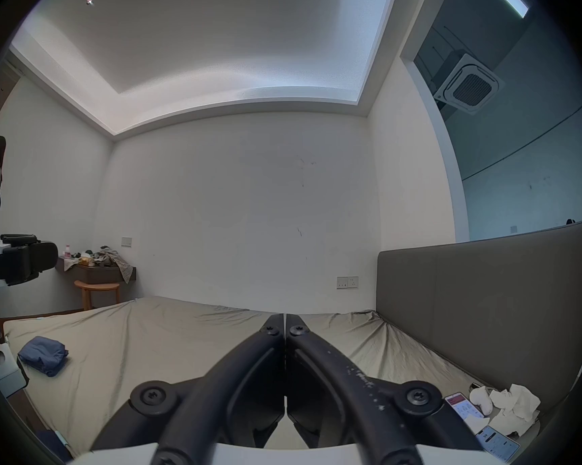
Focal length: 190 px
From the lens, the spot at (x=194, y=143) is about one hundred sixty-six centimetres away.
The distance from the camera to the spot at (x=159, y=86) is one hundred forty centimetres.
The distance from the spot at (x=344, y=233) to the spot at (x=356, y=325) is seventy-three centimetres.
